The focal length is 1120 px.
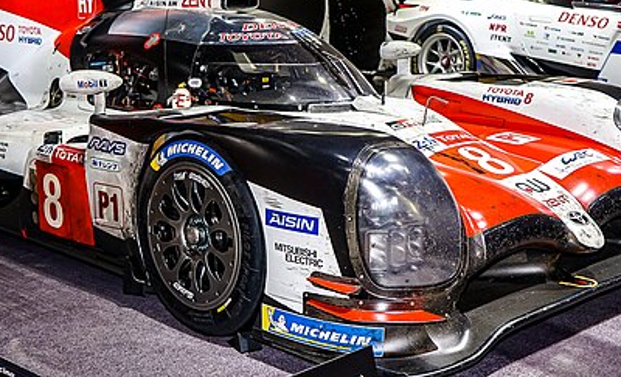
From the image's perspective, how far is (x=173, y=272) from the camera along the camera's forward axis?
3949 millimetres

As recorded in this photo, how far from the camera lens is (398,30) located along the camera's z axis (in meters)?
9.28

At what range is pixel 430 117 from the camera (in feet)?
15.3

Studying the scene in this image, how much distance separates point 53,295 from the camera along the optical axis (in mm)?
4553

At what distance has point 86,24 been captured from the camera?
5.38 m

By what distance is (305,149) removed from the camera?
3.52 metres

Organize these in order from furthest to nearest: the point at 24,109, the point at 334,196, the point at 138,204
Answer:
the point at 24,109
the point at 138,204
the point at 334,196

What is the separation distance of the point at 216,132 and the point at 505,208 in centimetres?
101

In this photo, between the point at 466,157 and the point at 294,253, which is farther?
the point at 466,157

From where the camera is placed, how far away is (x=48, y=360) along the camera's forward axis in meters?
3.84

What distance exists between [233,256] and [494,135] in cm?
157

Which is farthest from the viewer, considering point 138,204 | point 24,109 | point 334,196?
point 24,109

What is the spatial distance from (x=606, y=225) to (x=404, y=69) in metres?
1.62

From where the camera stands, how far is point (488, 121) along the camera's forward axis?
16.6 ft

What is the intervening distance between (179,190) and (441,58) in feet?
18.0

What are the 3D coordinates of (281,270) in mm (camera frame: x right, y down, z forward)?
(-91, 261, 3566)

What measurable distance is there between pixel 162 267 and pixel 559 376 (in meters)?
1.41

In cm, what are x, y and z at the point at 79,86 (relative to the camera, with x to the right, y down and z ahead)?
(-91, -40, 439)

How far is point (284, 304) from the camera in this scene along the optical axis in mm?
3583

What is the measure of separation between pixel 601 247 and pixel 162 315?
64.5 inches

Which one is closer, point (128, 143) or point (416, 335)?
point (416, 335)

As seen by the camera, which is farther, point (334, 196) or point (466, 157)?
point (466, 157)

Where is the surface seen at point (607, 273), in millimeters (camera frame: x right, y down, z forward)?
(1082, 311, 4160)
